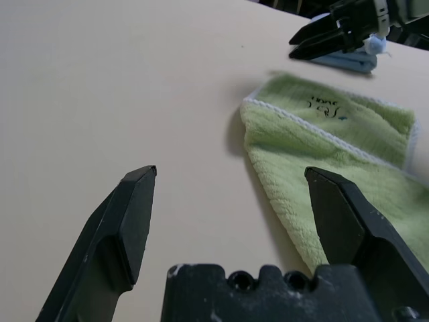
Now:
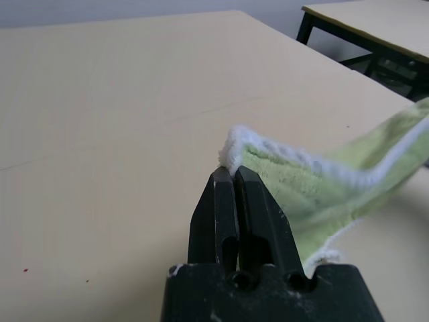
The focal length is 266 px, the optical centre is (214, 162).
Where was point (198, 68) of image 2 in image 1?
[39, 14]
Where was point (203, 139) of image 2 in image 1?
[54, 81]
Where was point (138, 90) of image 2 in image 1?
out of view
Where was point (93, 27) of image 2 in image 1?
out of view
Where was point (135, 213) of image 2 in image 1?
out of view
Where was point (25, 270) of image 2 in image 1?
out of view
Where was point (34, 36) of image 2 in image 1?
out of view
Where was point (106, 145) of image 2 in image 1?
out of view
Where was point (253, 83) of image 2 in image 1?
[115, 18]
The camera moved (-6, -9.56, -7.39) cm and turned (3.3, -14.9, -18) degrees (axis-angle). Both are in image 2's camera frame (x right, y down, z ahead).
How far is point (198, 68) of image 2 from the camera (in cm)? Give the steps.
Match in image 1: (39, 14)
Lens distortion: small
Without the rotation = (39, 14) rotated by (-3.3, 14.9, 18) degrees = (171, 16)
Disparity in y = 16 - 68 = -52 px
Pixels from centre = 16 - 162 = -146 px
Depth = (focal length * move down - pixels from centre * move ahead) / disparity = (266 * (-9.56) - (-146) * (-7.39)) / (-52) = (-2542.96 - 1078.94) / (-52) = -3621.9 / (-52) = 69.7 cm
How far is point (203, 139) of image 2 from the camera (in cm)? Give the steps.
Match in image 1: (54, 81)
Lens distortion: small
Without the rotation = (54, 81) rotated by (-3.3, 14.9, 18) degrees = (164, 74)
Disparity in y = 74 - 139 = -65 px
Pixels from centre = 74 - 162 = -88 px
Depth = (focal length * move down - pixels from centre * move ahead) / disparity = (266 * (-9.56) - (-88) * (-7.39)) / (-65) = (-2542.96 - 650.32) / (-65) = -3193.28 / (-65) = 49.1 cm
